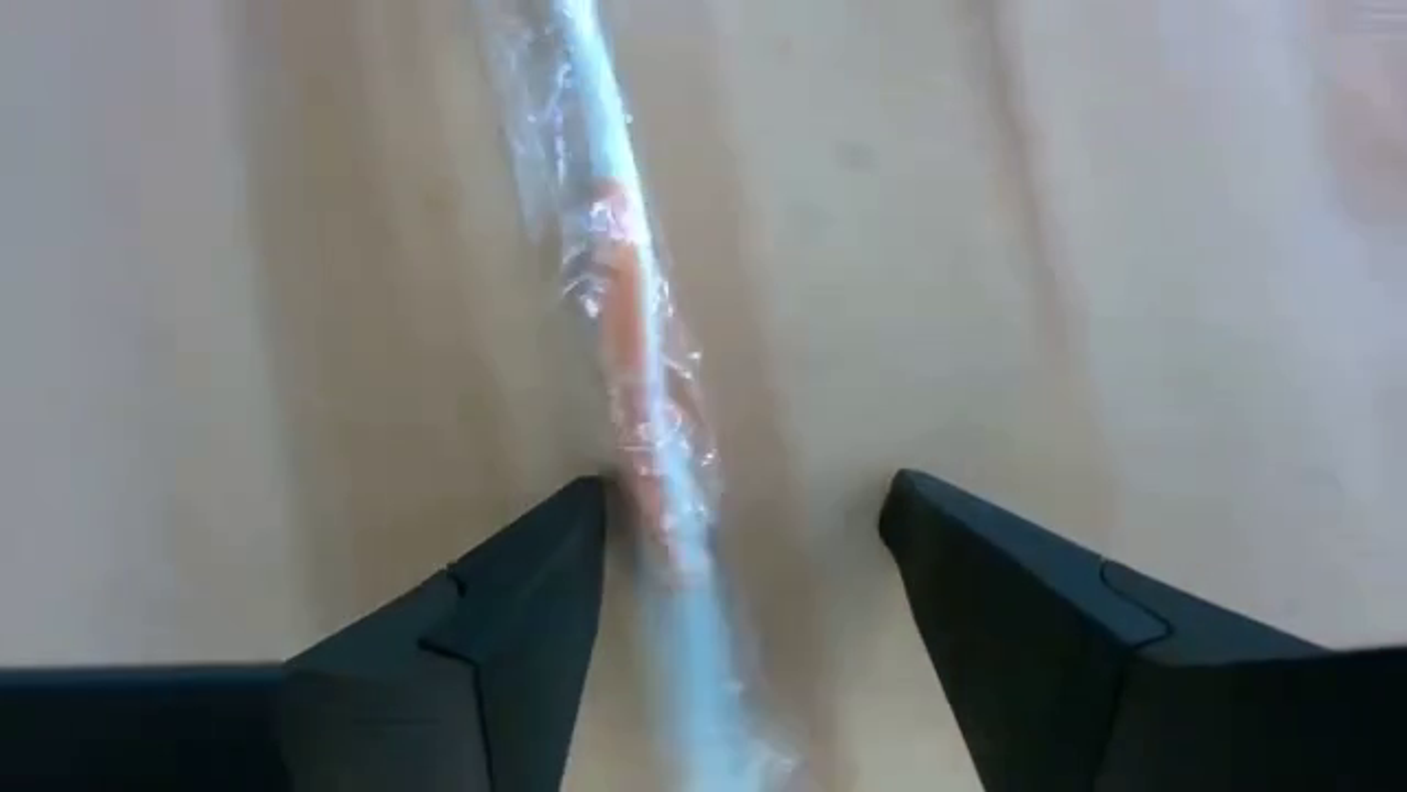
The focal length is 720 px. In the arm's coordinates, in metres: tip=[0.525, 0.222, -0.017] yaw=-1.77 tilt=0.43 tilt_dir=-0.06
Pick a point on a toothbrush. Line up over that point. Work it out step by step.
Toothbrush: at (616, 287)
Where the gripper would land: (769, 511)
Error right in the picture ≈ -0.020 m
Error up in the picture ≈ 0.031 m
Picture right, in the arm's axes = (cos(yaw), sin(yaw)) = (cos(-1.77), sin(-1.77)) = (-0.198, -0.980)
Picture up, in the arm's axes = (-sin(yaw), cos(yaw)) = (0.980, -0.198)
Move = error right × picture right + error up × picture up = -0.020 × (-0.198, -0.980) + 0.031 × (0.980, -0.198) = (0.034, 0.013) m
New position = tip + move = (0.525, 0.222) + (0.034, 0.013) = (0.559, 0.235) m
Distance to move = √(0.034² + 0.013²) = 0.036 m
Lined up already (within 0.02 m)? 0.036 ≥ 0.02, so no
